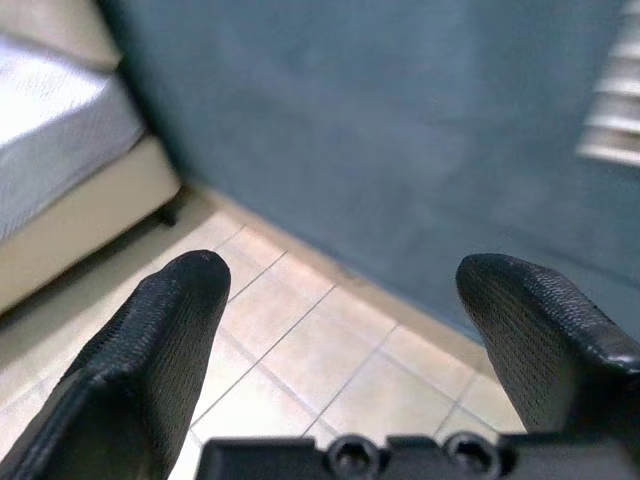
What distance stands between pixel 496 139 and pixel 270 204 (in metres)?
0.620

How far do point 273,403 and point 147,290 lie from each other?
2.663 feet

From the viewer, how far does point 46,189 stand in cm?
95.2

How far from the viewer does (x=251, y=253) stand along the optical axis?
109.7 centimetres

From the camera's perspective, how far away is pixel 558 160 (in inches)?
16.37

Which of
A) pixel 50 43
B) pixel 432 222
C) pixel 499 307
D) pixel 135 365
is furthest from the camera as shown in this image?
pixel 50 43

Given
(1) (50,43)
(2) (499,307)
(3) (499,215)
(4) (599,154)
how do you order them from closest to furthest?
(2) (499,307)
(4) (599,154)
(3) (499,215)
(1) (50,43)

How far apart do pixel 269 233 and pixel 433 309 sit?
1.576 ft

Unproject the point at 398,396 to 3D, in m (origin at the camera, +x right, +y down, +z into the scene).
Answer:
(0.150, 0.309, 0.780)

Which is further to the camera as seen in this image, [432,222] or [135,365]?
[432,222]

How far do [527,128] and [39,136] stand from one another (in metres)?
0.972

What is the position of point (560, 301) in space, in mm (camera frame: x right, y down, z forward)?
(41, 11, 70)

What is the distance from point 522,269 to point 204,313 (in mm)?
64

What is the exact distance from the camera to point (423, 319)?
0.823 metres

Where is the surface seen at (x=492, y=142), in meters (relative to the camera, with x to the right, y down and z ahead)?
(0.193, -0.104, 0.456)

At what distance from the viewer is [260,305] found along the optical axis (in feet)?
3.188

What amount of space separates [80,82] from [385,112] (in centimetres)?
82.2

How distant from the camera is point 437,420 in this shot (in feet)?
2.426

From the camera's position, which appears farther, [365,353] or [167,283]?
[365,353]

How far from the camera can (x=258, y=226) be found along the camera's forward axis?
3.639 feet

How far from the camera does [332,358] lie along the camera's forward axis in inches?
33.56

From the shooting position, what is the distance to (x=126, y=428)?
6.1cm

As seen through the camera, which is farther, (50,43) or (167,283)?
(50,43)
